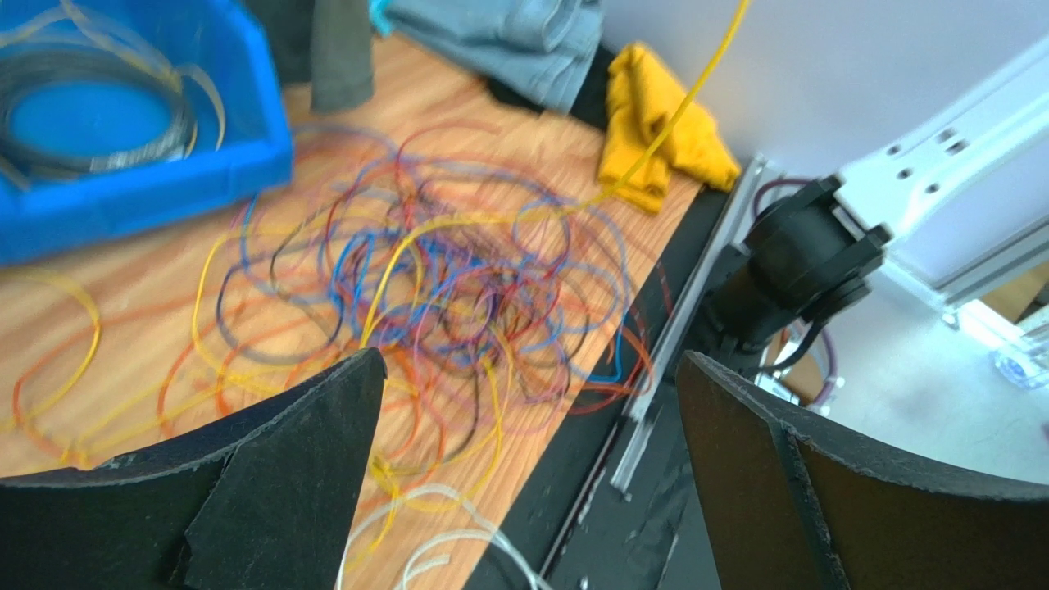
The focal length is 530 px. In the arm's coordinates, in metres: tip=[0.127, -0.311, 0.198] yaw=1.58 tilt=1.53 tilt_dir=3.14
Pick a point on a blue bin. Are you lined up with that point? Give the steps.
Blue bin: pixel (147, 202)
Going straight down, the gripper lands at: (409, 532)
Offset right in the image ≈ -0.181 m
Offset up in the image ≈ 0.148 m
Image right, in the arm's axes = (cos(yaw), sin(yaw)) = (cos(1.58), sin(1.58)) = (-0.009, 1.000)
Image up, in the arm's axes = (-sin(yaw), cos(yaw)) = (-1.000, -0.009)
Move = offset right × image right + offset up × image up = -0.181 × (-0.009, 1.000) + 0.148 × (-1.000, -0.009) = (-0.146, -0.182) m
New position = tip + move = (0.127, -0.311) + (-0.146, -0.182) = (-0.019, -0.493) m
Distance to move = √((-0.146)² + (-0.182)²) = 0.233 m
Lined up (within 0.02 m)? 0.233 ≥ 0.02, so no
